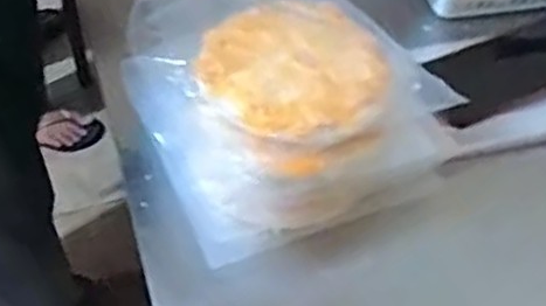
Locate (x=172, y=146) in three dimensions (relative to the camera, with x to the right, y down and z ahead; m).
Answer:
(-0.081, -0.005, 0.626)

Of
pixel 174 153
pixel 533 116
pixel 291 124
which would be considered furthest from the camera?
pixel 533 116

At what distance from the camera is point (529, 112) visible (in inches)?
27.69

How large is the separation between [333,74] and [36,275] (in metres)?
0.70

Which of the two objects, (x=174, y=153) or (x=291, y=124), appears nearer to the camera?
(x=291, y=124)

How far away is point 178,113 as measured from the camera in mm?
615

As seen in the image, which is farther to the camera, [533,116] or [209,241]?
[533,116]

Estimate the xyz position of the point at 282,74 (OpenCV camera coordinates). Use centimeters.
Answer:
(0.7, -5.8, 58.3)

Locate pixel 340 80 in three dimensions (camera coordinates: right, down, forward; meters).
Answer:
(0.050, -0.054, 0.583)

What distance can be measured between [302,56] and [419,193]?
0.490 feet

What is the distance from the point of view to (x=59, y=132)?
5.298 feet

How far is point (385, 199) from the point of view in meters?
0.64

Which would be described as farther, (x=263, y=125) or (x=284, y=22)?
(x=284, y=22)

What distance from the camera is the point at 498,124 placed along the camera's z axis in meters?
0.69

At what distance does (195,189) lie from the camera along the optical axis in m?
0.60

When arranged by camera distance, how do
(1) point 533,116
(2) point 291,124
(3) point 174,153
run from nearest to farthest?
(2) point 291,124 < (3) point 174,153 < (1) point 533,116

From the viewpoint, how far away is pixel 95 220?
1.52 metres

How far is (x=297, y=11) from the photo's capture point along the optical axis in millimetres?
637

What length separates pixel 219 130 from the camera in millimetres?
578

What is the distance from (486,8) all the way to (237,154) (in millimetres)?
359

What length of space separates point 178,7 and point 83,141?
1.06 m

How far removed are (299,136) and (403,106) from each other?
8.4cm

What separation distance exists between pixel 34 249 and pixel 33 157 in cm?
15.3
